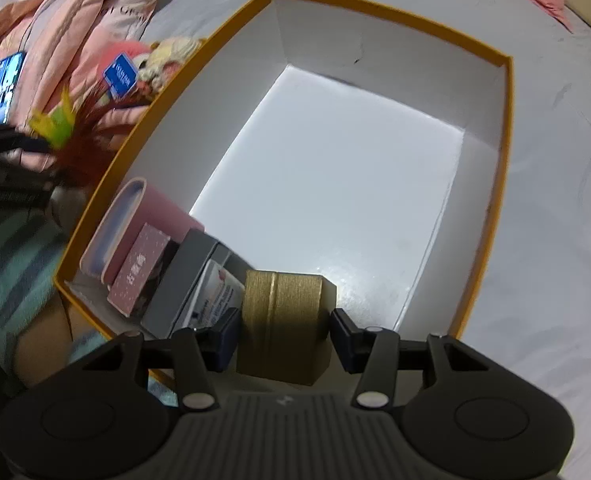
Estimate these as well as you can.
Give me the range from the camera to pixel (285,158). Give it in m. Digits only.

0.270

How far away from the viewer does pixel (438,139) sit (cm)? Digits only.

26.6

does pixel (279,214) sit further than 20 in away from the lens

No.

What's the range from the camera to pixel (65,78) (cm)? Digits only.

30.0

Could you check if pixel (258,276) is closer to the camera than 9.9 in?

Yes.

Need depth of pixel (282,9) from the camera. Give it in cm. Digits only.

22.2

